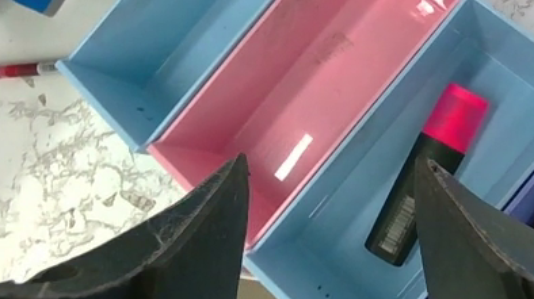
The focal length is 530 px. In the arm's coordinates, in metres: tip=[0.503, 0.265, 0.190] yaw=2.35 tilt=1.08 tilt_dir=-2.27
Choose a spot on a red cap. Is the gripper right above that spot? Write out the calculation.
Red cap: at (456, 118)
Where the gripper would land: (386, 191)
Error right in the picture ≈ 0.042 m
Error up in the picture ≈ 0.038 m
Picture right, in the arm's axes = (cos(yaw), sin(yaw)) = (cos(2.35), sin(2.35)) = (-0.703, 0.711)
Picture up, in the arm's axes = (-sin(yaw), cos(yaw)) = (-0.711, -0.703)
Move = error right × picture right + error up × picture up = 0.042 × (-0.703, 0.711) + 0.038 × (-0.711, -0.703) = (-0.057, 0.003) m
New position = tip + move = (0.503, 0.265) + (-0.057, 0.003) = (0.446, 0.268) m
Length of the move = √((-0.057)² + 0.003²) = 0.057 m
Lined up (within 0.02 m)? 0.057 ≥ 0.02, so no
